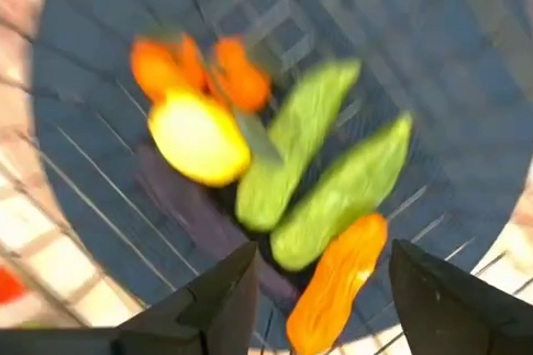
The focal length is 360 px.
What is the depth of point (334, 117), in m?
0.240
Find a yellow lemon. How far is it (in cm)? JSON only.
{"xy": [198, 136], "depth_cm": 21.5}
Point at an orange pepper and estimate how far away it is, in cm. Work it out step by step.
Location: (336, 284)
Edge pixels: (314, 271), (356, 294)
Apparent size = sqrt((356 - 314)**2 + (294 - 271)**2) = 48 px
Actual size ~ 3.4 cm
Depth = focal length * actual size / apparent size = 360 * 3.4 / 48 = 25.5 cm
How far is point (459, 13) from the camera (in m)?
0.256
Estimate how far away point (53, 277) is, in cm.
27.2
